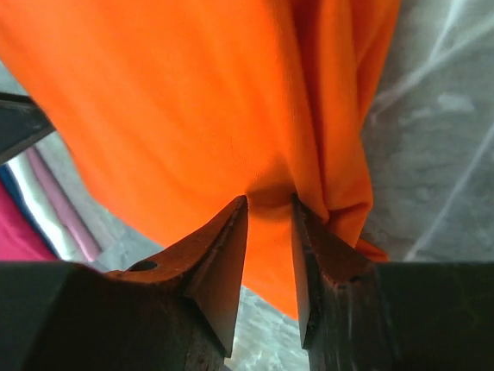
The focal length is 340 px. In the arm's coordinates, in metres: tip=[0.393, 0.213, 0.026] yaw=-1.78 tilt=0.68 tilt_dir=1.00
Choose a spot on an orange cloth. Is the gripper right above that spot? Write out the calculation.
Orange cloth: pixel (198, 82)
Spot straight below the gripper: (268, 204)
Offset right in the image ≈ -0.029 m
Offset up in the image ≈ 0.051 m
Image right, in the arm's axes = (cos(yaw), sin(yaw)) = (cos(-1.78), sin(-1.78)) = (-0.208, -0.978)
Image up, in the arm's axes = (-sin(yaw), cos(yaw)) = (0.978, -0.208)
Move = offset right · image right + offset up · image up = -0.029 · (-0.208, -0.978) + 0.051 · (0.978, -0.208) = (0.056, 0.018) m
Goal = tip + move = (0.393, 0.213) + (0.056, 0.018) = (0.449, 0.231) m
Distance to move = √(0.056² + 0.018²) = 0.059 m
Lined up (within 0.02 m)? 0.059 ≥ 0.02, so no
